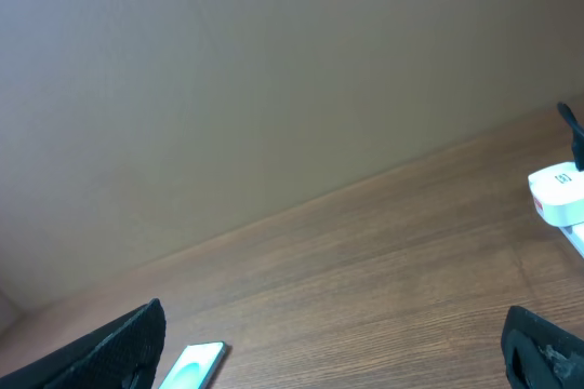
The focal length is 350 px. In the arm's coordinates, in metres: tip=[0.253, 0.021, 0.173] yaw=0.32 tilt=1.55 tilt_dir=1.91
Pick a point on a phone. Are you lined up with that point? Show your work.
Phone: at (191, 372)
Spot straight below the gripper: below the picture
Gap right in the picture: about -0.259 m
Gap up in the picture: about 0.187 m
Picture right, in the arm's axes = (cos(yaw), sin(yaw)) = (cos(0.32), sin(0.32)) = (0.949, 0.315)
Picture up, in the arm's axes = (-sin(yaw), cos(yaw)) = (-0.315, 0.949)
Move = gap right * picture right + gap up * picture up = -0.259 * (0.949, 0.315) + 0.187 * (-0.315, 0.949) = (-0.305, 0.096) m
Target = tip + move = (0.253, 0.021) + (-0.305, 0.096) = (-0.052, 0.117) m
Distance to move = sqrt((-0.305)^2 + 0.096^2) = 0.320 m
Lined up (within 0.02 m)? 0.320 >= 0.02, so no
